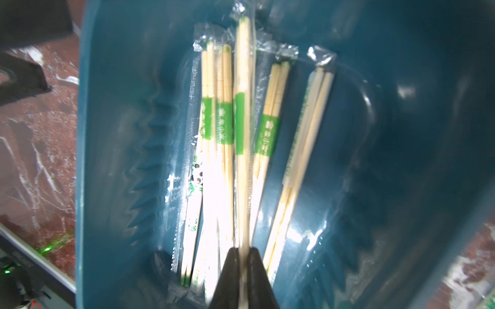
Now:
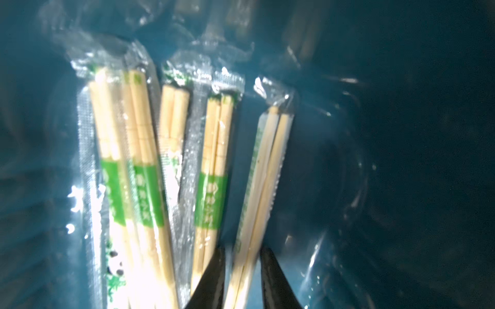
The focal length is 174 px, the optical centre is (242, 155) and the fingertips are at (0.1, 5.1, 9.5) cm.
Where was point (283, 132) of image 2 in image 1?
[327, 84]
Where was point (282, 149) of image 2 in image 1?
[325, 97]
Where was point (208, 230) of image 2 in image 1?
[263, 155]
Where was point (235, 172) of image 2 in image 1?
[285, 119]
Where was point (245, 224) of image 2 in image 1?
[294, 154]
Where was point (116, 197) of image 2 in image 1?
[207, 121]
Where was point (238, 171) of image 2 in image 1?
[288, 117]
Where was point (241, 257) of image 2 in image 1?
[289, 181]
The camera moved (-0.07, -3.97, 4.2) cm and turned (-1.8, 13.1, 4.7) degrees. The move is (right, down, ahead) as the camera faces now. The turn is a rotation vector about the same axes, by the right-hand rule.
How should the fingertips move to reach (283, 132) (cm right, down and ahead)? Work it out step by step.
In image 1: (327, 84)
Lens distortion: small, but non-square pixels can throw off triangulation
Depth by eye ≈ 7.6 cm
Right of the camera = (x - centre x) * depth / focal length = (283 - 242) * 7.6 / 174 = 1.8 cm
Down from the camera = (y - centre y) * depth / focal length = (132 - 155) * 7.6 / 174 = -1.0 cm
Offset = (right, down, depth) - fingertips = (1.8, -1.0, 7.6) - (0.1, 5.1, 9.5) = (1.7, -6.1, -1.9) cm
Between the fingers? no
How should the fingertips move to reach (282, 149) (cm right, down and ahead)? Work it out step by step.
In image 1: (325, 97)
Lens distortion: small
Corrected for the turn = (325, 97) rotated by (1.8, -13.1, -4.7) degrees = (276, 91)
Disparity in y = 91 - 149 = -58 px
Pixels from centre = 91 - 155 = -64 px
Depth = (focal length * move down - pixels from centre * move ahead) / disparity = (174 * (-3.97) - (-64) * 4.2) / (-58) = (-690.78 - (-268.8)) / (-58) = -421.98 / (-58) = 7.3 cm
Right of the camera = (x - centre x) * depth / focal length = (282 - 242) * 7.3 / 174 = 1.7 cm
Down from the camera = (y - centre y) * depth / focal length = (149 - 155) * 7.3 / 174 = -0.3 cm
Offset = (right, down, depth) - fingertips = (1.7, -0.3, 7.3) - (0.1, 5.1, 9.5) = (1.6, -5.4, -2.2) cm
Between the fingers? no
